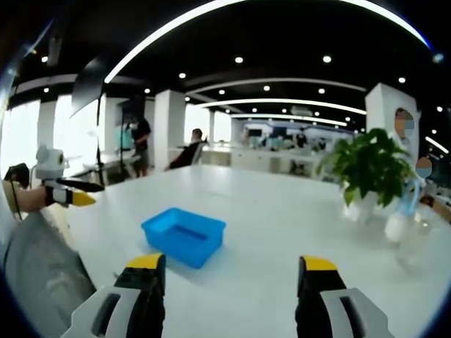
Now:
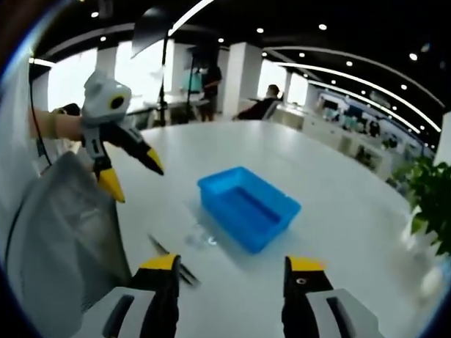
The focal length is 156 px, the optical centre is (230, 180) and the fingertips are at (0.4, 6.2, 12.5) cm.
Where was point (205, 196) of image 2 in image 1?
[149, 235]
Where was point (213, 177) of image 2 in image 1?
[153, 219]
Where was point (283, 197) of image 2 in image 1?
[210, 221]
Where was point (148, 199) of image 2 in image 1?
[104, 248]
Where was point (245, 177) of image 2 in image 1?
[178, 215]
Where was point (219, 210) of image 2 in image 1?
[163, 243]
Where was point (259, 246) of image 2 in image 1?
[201, 262]
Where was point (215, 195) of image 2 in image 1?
[157, 233]
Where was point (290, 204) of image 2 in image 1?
[216, 224]
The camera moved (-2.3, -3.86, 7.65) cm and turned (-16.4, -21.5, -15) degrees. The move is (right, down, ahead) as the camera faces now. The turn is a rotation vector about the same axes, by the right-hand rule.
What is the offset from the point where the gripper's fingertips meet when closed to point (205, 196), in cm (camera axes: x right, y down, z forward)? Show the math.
In image 1: (149, 235)
Lens distortion: too large to triangulate
Depth ≈ 28.9 cm
Right of the camera = (x - centre x) * depth / focal length = (205 - 230) * 28.9 / 156 = -4.6 cm
Down from the camera = (y - centre y) * depth / focal length = (196 - 180) * 28.9 / 156 = 3.0 cm
From the fingertips = (right, down, depth) - fingertips = (-4.6, 3.0, 28.9) - (0.4, 6.2, 12.5) = (-5.0, -3.2, 16.4) cm
Between the fingers? no
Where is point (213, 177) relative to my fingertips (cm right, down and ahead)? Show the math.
In image 1: (153, 219)
Lens distortion: too large to triangulate
Depth ≈ 31.4 cm
Right of the camera ≈ -3.4 cm
Down from the camera ≈ -0.8 cm
From the fingertips = (right, down, depth) - fingertips = (-3.4, -0.8, 31.4) - (0.4, 6.2, 12.5) = (-3.8, -7.0, 18.9) cm
Between the fingers? no
